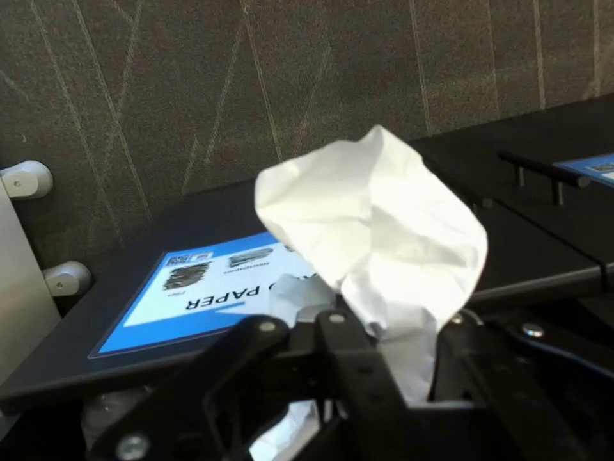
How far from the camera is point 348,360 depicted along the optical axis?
0.331 feet

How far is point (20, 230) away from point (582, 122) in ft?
3.478

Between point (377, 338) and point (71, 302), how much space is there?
1066mm

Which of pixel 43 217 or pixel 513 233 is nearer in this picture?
pixel 513 233

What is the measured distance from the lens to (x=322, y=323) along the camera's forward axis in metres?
0.120

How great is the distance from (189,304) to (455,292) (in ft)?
1.042

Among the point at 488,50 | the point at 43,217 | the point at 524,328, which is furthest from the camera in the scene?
the point at 43,217

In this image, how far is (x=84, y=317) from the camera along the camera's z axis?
0.439 metres

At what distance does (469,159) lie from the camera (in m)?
0.686

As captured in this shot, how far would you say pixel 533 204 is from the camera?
455 millimetres

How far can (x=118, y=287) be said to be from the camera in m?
0.500

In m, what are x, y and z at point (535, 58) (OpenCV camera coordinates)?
(0.441, -0.333, 0.929)

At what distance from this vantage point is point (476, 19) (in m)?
0.900

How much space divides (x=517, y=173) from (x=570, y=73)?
568 mm

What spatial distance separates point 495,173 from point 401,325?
1.653ft

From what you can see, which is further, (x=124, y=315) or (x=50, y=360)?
(x=124, y=315)

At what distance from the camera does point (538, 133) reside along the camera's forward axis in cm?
74.9

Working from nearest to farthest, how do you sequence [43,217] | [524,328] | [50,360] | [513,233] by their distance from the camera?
[524,328]
[50,360]
[513,233]
[43,217]

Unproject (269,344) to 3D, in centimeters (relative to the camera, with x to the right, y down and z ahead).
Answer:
(-1.0, 3.0, 12.1)

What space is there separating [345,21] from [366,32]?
46 millimetres

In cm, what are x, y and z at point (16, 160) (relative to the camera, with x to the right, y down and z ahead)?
(-61.0, -14.7, 96.2)

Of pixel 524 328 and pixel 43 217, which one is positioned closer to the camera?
pixel 524 328

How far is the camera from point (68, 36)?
88.7 cm
